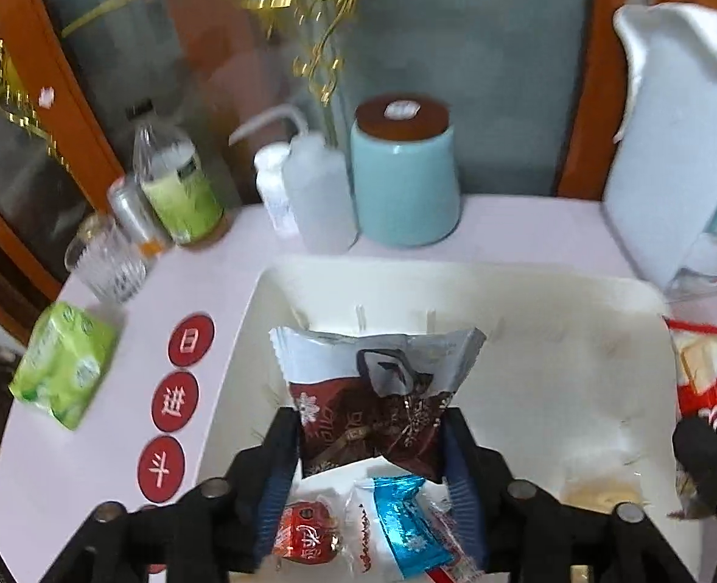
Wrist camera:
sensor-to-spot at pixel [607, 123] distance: 0.343 metres
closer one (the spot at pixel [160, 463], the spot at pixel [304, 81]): the spot at pixel [160, 463]
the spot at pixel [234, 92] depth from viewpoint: 0.381 metres
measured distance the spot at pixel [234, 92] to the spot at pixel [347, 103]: 0.134 metres
